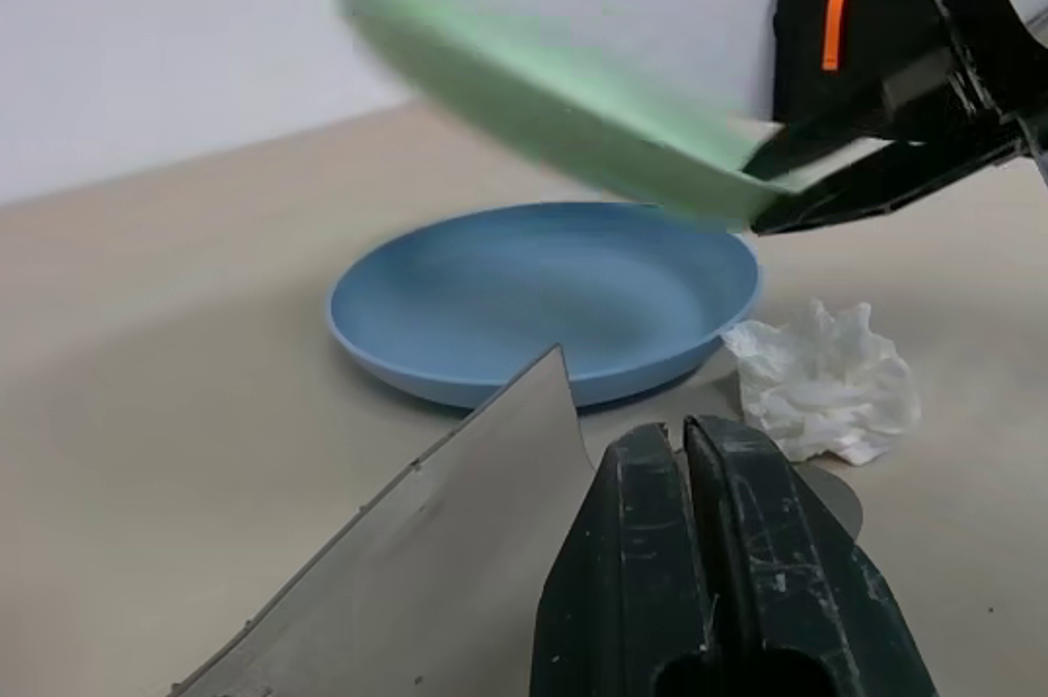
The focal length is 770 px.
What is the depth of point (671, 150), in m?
0.230
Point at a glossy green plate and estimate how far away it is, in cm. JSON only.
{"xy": [560, 104], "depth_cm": 21.2}
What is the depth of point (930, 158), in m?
0.221
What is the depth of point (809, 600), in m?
0.063
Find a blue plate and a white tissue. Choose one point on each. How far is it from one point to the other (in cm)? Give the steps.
Blue plate: at (443, 310), depth ≈ 34.4 cm
White tissue: at (824, 382), depth ≈ 23.8 cm
Offset across the image ≈ 14.3 cm
Depth offset = 34.4 − 23.8 = 10.6 cm
Distance = √(offset across the image² + depth offset²) = √(14.3² + 10.6²) = 17.8 cm
